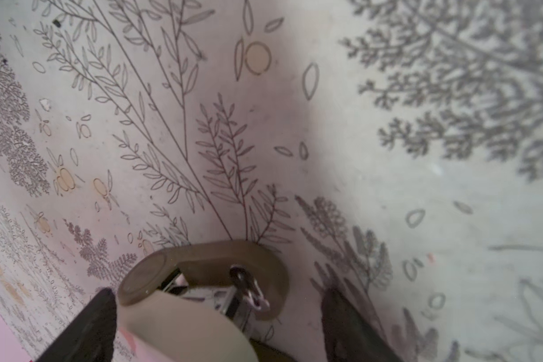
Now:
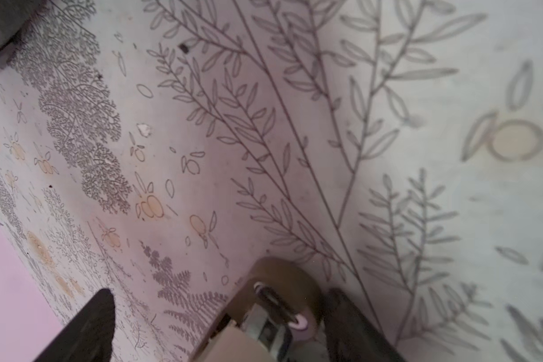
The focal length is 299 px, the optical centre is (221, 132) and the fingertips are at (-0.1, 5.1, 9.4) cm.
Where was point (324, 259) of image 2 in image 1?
[186, 192]
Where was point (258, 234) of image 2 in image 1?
[141, 183]
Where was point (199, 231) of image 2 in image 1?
[102, 193]
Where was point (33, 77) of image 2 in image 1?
out of view
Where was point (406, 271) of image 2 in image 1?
[234, 185]
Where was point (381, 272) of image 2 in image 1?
[221, 192]
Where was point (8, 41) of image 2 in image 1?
out of view
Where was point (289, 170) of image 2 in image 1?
[146, 116]
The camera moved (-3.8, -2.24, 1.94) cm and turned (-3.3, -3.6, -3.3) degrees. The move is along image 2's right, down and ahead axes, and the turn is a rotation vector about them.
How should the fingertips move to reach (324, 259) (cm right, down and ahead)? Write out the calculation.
In image 1: (186, 192)
Lens distortion: small
With the camera's turn undone = (186, 192) rotated by (3.3, 3.6, 3.3) degrees = (202, 172)
Shift in x = 202 - 324 = -122 px
Pixels from centre = 202 - 221 = -19 px
Depth = (focal length · move right - pixels from centre · move ahead) / shift = (299 · (-3.8) - (-19) · 1.94) / (-122) = (-1136.2 - (-36.86)) / (-122) = -1099.34 / (-122) = 9.0 cm
Right of the camera ≈ 3.1 cm
Down from the camera ≈ 3.6 cm
Offset = (right, down, depth) - fingertips = (3.1, 3.6, 9.0) - (-0.1, 5.1, 9.4) = (3.2, -1.5, -0.4) cm
Between the fingers? maybe
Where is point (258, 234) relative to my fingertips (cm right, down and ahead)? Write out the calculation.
In image 1: (141, 183)
Lens distortion: small
With the camera's turn undone = (141, 183) rotated by (3.3, 3.6, 3.3) degrees = (159, 161)
Shift in x = 159 - 258 = -99 px
Pixels from centre = 159 - 221 = -62 px
Depth = (focal length · move right - pixels from centre · move ahead) / shift = (299 · (-3.8) - (-62) · 1.94) / (-99) = (-1136.2 - (-120.28)) / (-99) = -1015.92 / (-99) = 10.3 cm
Right of the camera ≈ 1.3 cm
Down from the camera ≈ 3.3 cm
Offset = (right, down, depth) - fingertips = (1.3, 3.3, 10.3) - (-0.1, 5.1, 9.4) = (1.4, -1.8, 0.9) cm
Between the fingers? no
